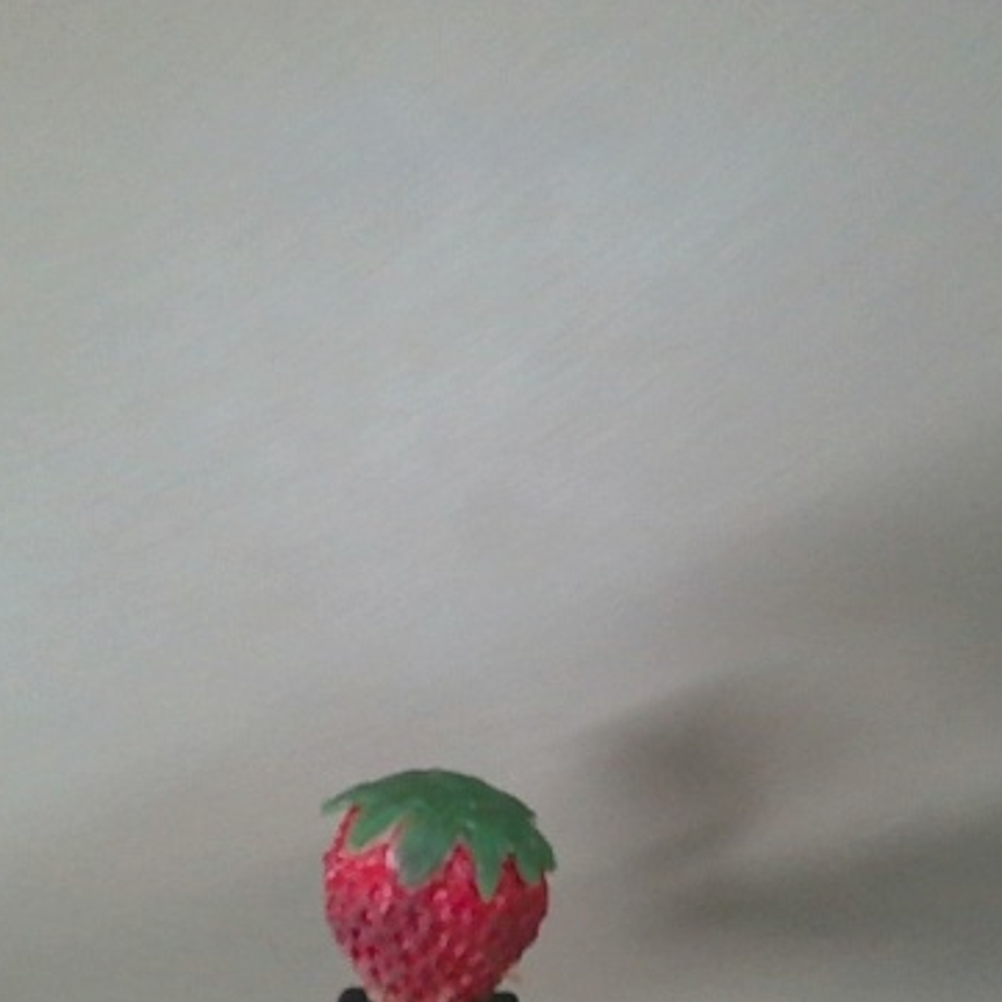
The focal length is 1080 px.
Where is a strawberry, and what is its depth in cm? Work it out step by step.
Position in the image: (437, 861)
Opposite edges: (379, 780), (497, 985)
Size in pixels = sqrt((497 - 379)**2 + (985 - 780)**2) = 237 px
Physical size ~ 3.0 cm
Depth = focal length * physical size / size in pixels = 1080 * 3.0 / 237 = 13.7 cm
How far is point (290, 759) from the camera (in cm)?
24.3
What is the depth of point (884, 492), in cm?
19.5
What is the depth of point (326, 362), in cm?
22.0
